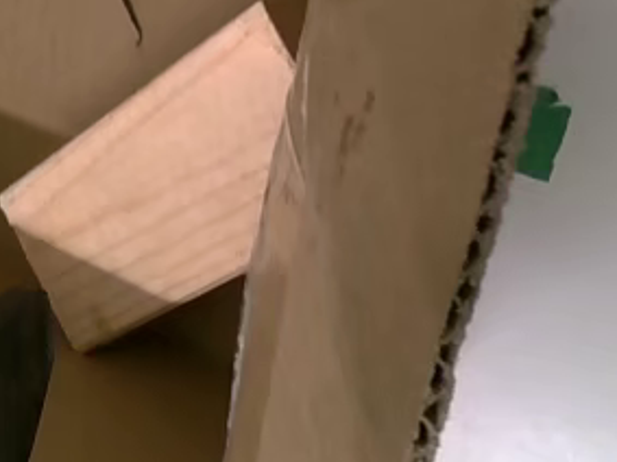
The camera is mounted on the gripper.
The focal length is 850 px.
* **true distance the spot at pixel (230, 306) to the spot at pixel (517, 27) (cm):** 23.2
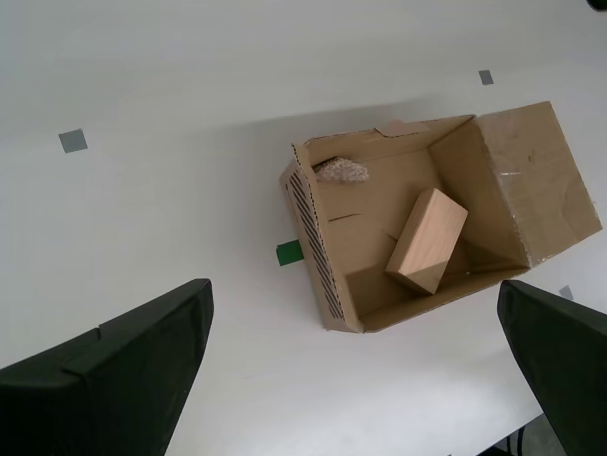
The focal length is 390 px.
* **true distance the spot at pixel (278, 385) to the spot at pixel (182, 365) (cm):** 39.5
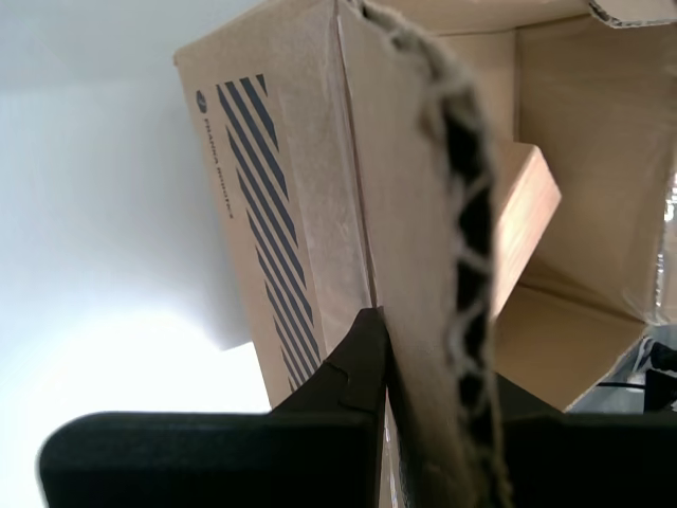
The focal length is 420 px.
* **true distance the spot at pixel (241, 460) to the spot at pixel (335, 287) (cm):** 9.0
